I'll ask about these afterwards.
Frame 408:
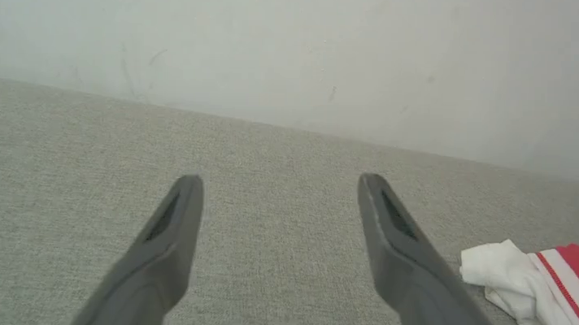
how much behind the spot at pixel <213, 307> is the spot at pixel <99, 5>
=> around 24.4 cm
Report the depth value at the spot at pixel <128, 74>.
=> around 49.5 cm
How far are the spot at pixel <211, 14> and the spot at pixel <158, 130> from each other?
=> around 19.4 cm
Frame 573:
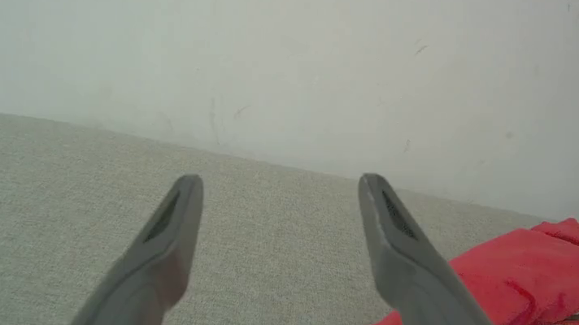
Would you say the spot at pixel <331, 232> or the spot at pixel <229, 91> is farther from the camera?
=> the spot at pixel <229, 91>
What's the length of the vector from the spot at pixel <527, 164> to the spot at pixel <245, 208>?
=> around 42.3 cm
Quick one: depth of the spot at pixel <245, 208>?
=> around 32.8 cm
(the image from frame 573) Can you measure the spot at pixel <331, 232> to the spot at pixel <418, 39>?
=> around 27.7 cm
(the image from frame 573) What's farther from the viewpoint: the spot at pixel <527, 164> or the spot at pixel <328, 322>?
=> the spot at pixel <527, 164>
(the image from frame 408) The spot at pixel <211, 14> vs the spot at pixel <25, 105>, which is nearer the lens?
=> the spot at pixel <25, 105>
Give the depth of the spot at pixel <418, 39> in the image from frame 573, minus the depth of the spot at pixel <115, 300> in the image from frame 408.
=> 39.6 cm
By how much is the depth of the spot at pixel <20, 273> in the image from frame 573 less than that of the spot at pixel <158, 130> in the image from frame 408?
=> 9.9 cm
